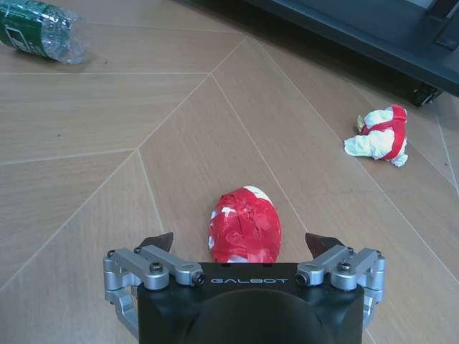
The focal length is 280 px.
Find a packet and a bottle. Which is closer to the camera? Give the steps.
Packet: pixel (379, 135), depth ≈ 38.4 cm
Bottle: pixel (34, 29), depth ≈ 32.5 cm
Depths: 32.5 < 38.4
Closer to the camera: bottle
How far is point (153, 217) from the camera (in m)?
0.262
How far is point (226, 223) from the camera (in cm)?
24.1
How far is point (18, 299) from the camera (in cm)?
19.7
